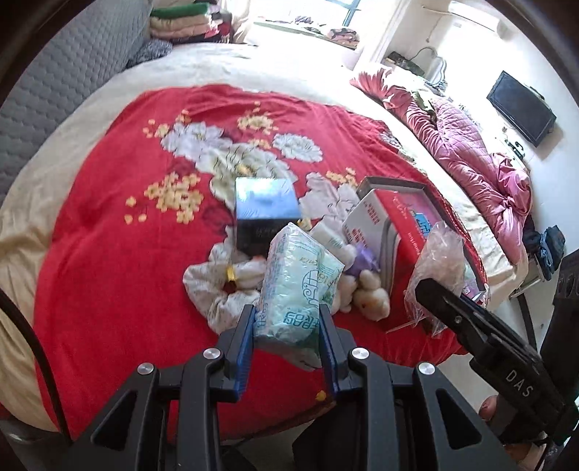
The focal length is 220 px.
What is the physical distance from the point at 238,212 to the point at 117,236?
16.6 centimetres

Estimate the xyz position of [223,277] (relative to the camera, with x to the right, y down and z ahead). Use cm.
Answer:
(-6.9, 4.3, 22.6)

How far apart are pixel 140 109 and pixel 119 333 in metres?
0.489

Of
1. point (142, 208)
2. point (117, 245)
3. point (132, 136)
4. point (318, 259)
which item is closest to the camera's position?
point (318, 259)

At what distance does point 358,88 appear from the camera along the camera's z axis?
1026 millimetres

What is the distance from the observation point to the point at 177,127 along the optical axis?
395 millimetres

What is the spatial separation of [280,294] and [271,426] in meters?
0.201

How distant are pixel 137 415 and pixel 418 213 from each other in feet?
1.765

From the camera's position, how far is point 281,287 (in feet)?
0.358

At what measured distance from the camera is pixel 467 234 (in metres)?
0.473

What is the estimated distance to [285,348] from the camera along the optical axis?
0.324ft

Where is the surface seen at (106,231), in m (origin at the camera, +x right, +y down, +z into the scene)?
(-0.240, -0.011, 0.222)

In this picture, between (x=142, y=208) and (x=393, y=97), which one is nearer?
(x=142, y=208)

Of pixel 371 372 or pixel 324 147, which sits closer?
pixel 371 372

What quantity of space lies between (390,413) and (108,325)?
0.262 meters

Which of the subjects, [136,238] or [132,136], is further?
[132,136]

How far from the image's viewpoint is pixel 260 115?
19.51 inches

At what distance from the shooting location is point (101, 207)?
9.56 inches

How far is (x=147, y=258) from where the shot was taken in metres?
0.227

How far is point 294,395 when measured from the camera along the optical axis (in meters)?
0.201

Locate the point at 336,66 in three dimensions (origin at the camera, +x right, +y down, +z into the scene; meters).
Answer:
(0.385, -1.390, 1.421)

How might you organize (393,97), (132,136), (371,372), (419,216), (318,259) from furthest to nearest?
(393,97)
(419,216)
(132,136)
(318,259)
(371,372)

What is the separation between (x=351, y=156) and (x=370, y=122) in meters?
0.319
